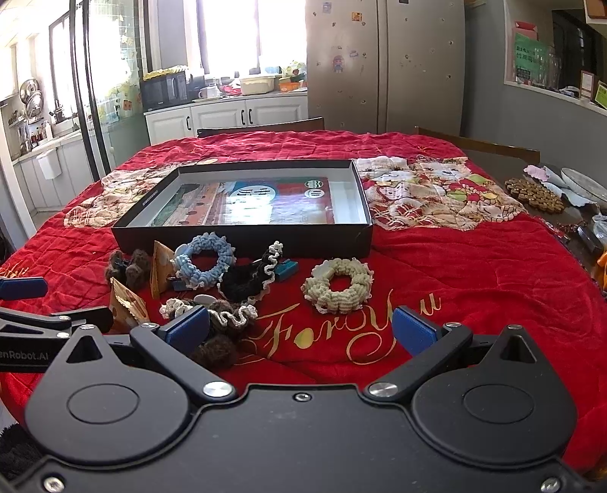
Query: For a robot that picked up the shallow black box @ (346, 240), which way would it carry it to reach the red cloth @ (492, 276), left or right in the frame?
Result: right
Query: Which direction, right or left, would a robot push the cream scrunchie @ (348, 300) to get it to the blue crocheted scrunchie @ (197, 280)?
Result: left
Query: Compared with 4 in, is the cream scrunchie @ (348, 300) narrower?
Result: Yes
